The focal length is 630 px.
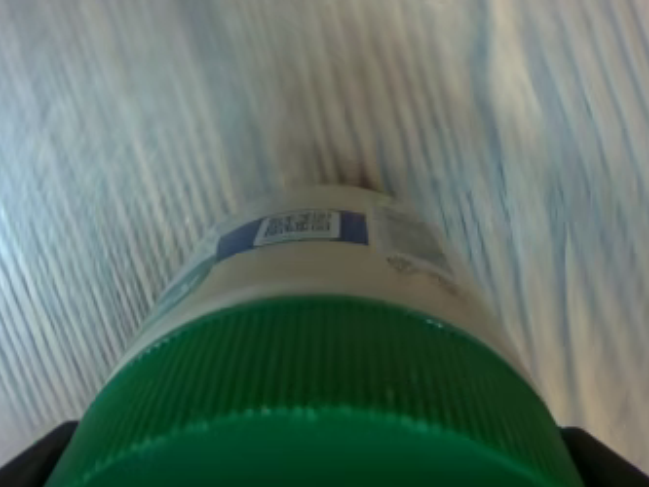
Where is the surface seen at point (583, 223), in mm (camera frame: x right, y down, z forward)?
(71, -6, 170)

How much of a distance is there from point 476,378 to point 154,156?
12.0 centimetres

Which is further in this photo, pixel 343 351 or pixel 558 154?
pixel 558 154

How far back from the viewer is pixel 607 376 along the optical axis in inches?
7.06

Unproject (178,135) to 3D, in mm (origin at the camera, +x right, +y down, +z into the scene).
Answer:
(-38, -29, 166)

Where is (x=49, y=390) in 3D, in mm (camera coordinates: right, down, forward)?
(-78, 42, 182)

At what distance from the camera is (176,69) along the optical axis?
0.535 ft

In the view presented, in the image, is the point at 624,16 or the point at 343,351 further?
the point at 624,16

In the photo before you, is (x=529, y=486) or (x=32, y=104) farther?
(x=32, y=104)

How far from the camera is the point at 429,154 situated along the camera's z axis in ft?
0.547

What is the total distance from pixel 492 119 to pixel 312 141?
4.8cm

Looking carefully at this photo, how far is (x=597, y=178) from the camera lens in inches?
6.60

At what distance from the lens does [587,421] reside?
182 millimetres

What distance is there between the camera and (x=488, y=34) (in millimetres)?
160

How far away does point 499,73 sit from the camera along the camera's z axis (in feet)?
0.532

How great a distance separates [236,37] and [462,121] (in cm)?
6.3

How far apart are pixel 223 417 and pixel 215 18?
0.125 meters

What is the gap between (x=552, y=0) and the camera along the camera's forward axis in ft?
0.519

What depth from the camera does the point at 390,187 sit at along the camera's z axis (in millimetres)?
169

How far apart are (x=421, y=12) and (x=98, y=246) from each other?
0.106m

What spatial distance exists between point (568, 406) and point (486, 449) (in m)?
0.134
